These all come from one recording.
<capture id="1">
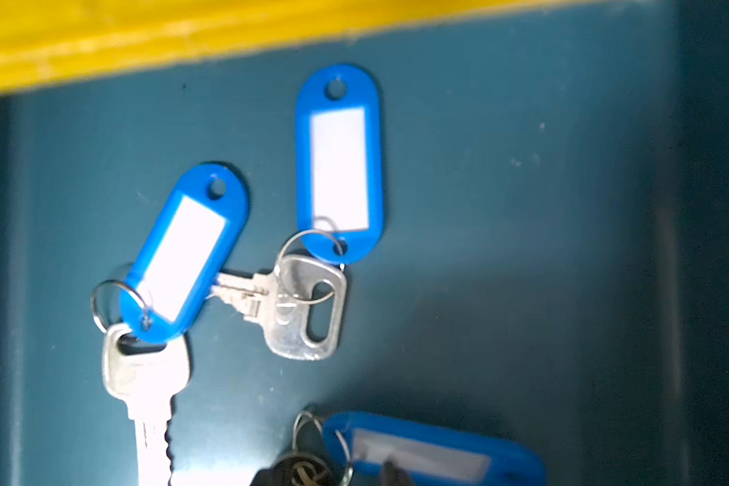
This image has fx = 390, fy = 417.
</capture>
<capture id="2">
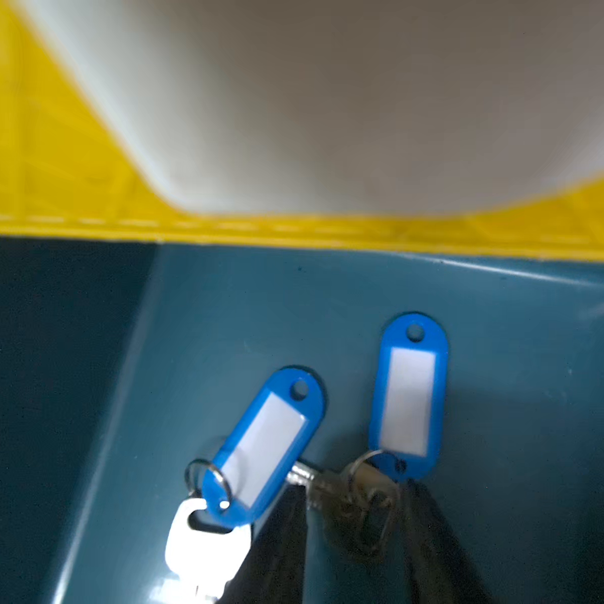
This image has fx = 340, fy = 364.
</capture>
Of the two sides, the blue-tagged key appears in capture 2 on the right.
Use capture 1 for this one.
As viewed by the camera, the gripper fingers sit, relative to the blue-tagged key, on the right.
